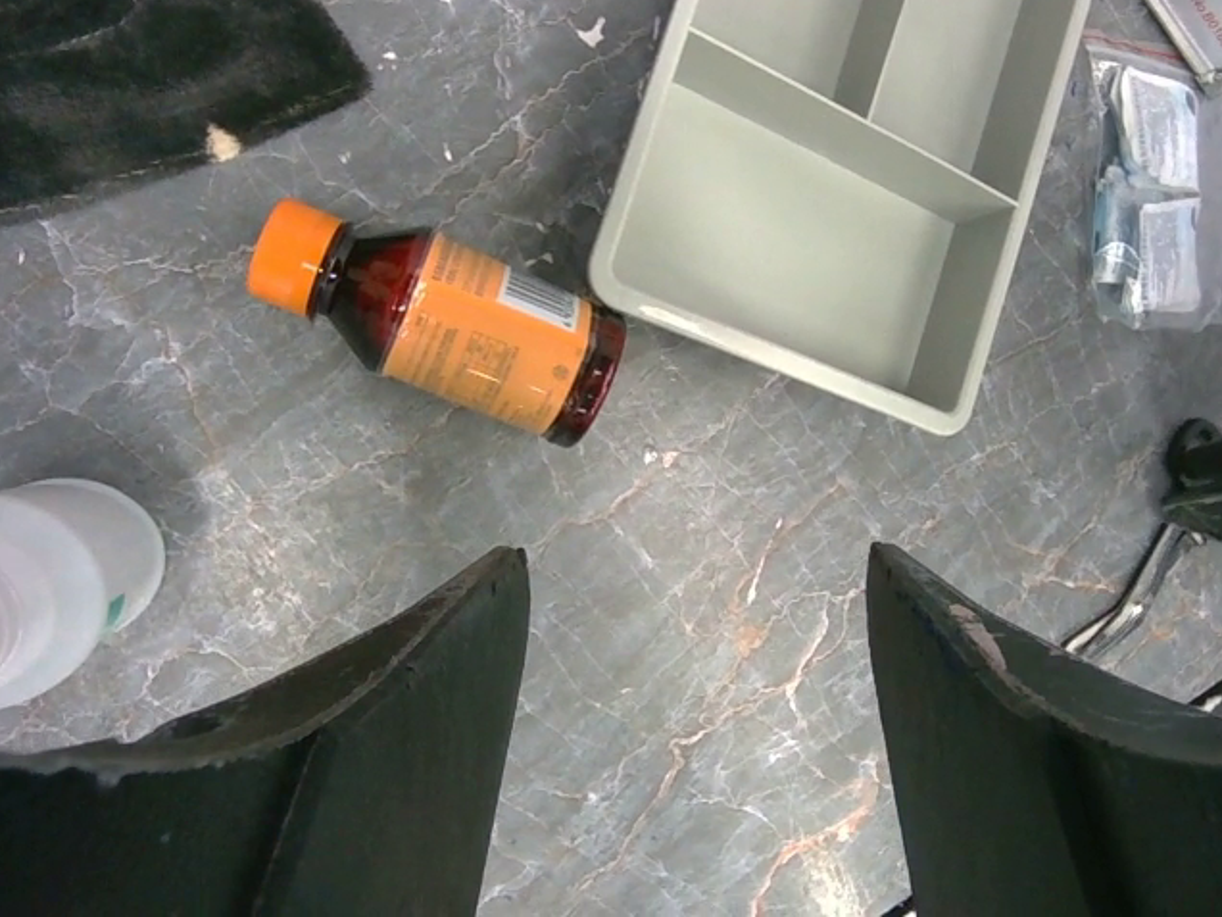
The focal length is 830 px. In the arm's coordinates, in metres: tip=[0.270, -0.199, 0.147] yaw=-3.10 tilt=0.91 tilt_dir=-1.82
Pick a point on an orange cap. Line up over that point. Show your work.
Orange cap: pixel (298, 233)
Spot straight below the gripper: (555, 505)
Offset right in the image ≈ -0.073 m
Offset up in the image ≈ 0.076 m
Image right, in the arm's axes = (cos(yaw), sin(yaw)) = (cos(-3.10), sin(-3.10)) = (-0.999, -0.042)
Image up, in the arm's axes = (-sin(yaw), cos(yaw)) = (0.042, -0.999)
Move = offset right · image right + offset up · image up = -0.073 · (-0.999, -0.042) + 0.076 · (0.042, -0.999) = (0.076, -0.073) m
Target = tip + move = (0.270, -0.199) + (0.076, -0.073) = (0.346, -0.272) m
Distance to move = √(0.076² + (-0.073)²) = 0.105 m
Lined up before moving (within 0.02 m)? 0.105 ≥ 0.02, so no
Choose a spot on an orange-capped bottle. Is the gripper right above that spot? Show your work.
Orange-capped bottle: pixel (450, 322)
Spot straight below the gripper: (555, 505)
Offset right in the image ≈ -0.036 m
Offset up in the image ≈ 0.054 m
Image right, in the arm's axes = (cos(yaw), sin(yaw)) = (cos(-3.10), sin(-3.10)) = (-0.999, -0.042)
Image up, in the arm's axes = (-sin(yaw), cos(yaw)) = (0.042, -0.999)
Move = offset right · image right + offset up · image up = -0.036 · (-0.999, -0.042) + 0.054 · (0.042, -0.999) = (0.038, -0.052) m
Target = tip + move = (0.270, -0.199) + (0.038, -0.052) = (0.308, -0.251) m
Distance to move = √(0.038² + (-0.052)²) = 0.064 m
Lined up (within 0.02 m)? 0.064 ≥ 0.02, so no
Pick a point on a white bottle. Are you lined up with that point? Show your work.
White bottle: pixel (22, 570)
Spot straight below the gripper: (555, 505)
Offset right in the image ≈ -0.120 m
Offset up in the image ≈ -0.003 m
Image right, in the arm's axes = (cos(yaw), sin(yaw)) = (cos(-3.10), sin(-3.10)) = (-0.999, -0.042)
Image up, in the arm's axes = (-sin(yaw), cos(yaw)) = (0.042, -0.999)
Move = offset right · image right + offset up · image up = -0.120 · (-0.999, -0.042) + (-0.003) · (0.042, -0.999) = (0.120, 0.008) m
Target = tip + move = (0.270, -0.199) + (0.120, 0.008) = (0.390, -0.191) m
Distance to move = √(0.120² + 0.008²) = 0.120 m
Lined up (within 0.02 m)? 0.120 ≥ 0.02, so no
